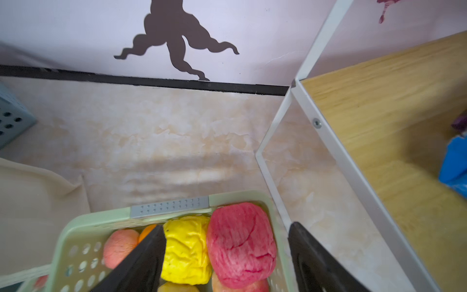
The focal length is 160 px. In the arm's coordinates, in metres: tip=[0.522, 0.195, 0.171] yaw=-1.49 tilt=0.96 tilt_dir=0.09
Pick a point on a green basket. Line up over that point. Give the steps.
Green basket: pixel (78, 270)
Spot straight below the gripper: (225, 232)
Offset right in the image: about -0.145 m
Offset up in the image: about -0.030 m
Image right, in the arm's axes = (cos(yaw), sin(yaw)) = (cos(-1.49), sin(-1.49)) = (0.081, -0.997)
Image up, in the arm's axes = (-sin(yaw), cos(yaw)) = (0.997, 0.081)
Move = offset right * image right + offset up * image up = -0.145 * (0.081, -0.997) + (-0.030) * (0.997, 0.081) = (-0.042, 0.142) m
Goal = tip + move = (0.522, 0.195) + (-0.042, 0.142) = (0.480, 0.337) m
Length of the move = sqrt((-0.042)^2 + 0.142^2) = 0.148 m
Already lined up (within 0.02 m)? 0.148 >= 0.02, so no
